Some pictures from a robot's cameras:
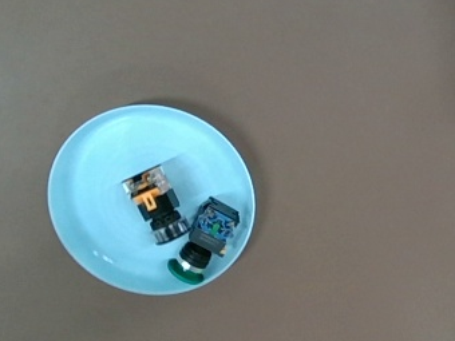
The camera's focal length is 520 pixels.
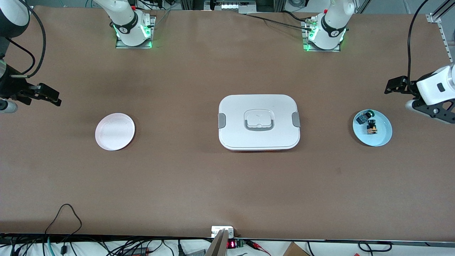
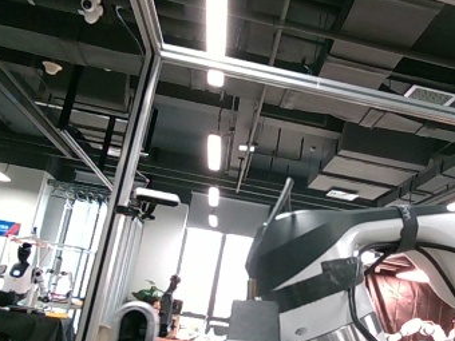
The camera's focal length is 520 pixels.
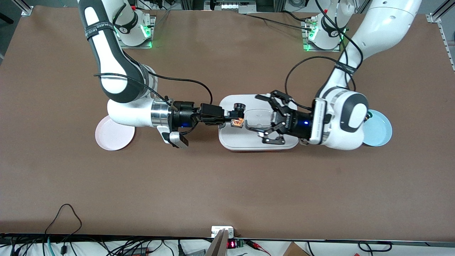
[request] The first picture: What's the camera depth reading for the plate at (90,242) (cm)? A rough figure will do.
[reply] Approximately 52 cm.
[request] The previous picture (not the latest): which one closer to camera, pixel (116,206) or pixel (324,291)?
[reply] Pretty sure it's pixel (324,291).
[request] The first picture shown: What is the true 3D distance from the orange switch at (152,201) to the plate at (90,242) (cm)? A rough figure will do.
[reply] Roughly 9 cm in a straight line.
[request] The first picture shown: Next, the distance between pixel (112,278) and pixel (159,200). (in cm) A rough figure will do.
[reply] The distance is about 11 cm.
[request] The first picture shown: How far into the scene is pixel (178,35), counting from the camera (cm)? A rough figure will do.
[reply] About 46 cm from the camera.
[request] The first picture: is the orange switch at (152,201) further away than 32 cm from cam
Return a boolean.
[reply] True
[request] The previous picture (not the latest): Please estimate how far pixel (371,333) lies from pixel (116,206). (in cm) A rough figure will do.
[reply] roughly 104 cm
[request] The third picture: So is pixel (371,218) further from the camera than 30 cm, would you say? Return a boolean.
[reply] True
